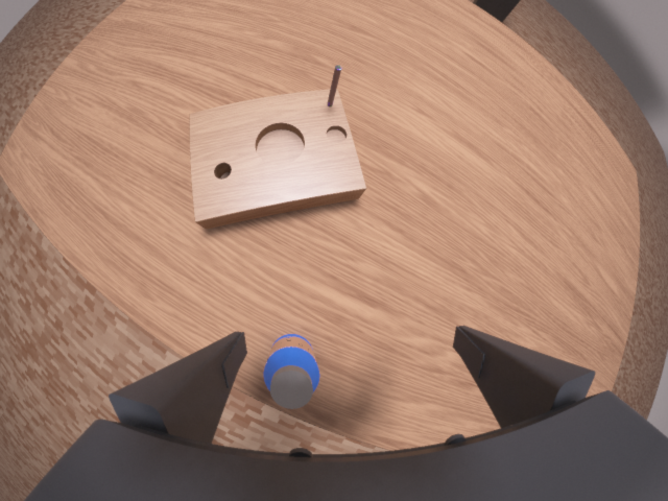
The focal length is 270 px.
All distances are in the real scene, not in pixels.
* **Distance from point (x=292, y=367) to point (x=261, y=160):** 19 centimeters
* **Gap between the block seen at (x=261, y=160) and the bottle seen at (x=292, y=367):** 13 centimeters
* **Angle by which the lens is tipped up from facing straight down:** 11°
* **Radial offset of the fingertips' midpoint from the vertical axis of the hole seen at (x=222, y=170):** 17 centimeters
